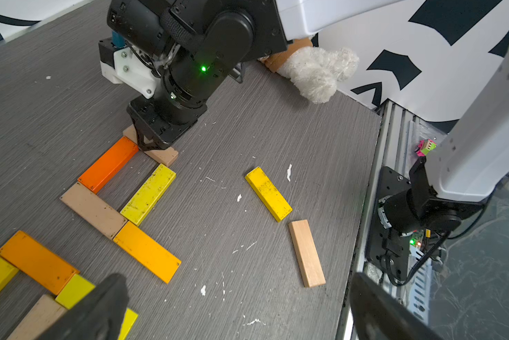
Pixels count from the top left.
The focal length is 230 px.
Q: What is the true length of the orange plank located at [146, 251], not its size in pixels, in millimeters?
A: I'd guess 91 millimeters.
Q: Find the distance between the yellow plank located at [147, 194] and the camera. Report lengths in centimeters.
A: Close to 34.1 centimeters.
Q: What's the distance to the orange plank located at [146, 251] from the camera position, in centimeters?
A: 30.7 centimeters, roughly.
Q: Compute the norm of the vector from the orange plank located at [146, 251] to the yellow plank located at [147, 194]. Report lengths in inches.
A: They're about 2.9 inches apart.
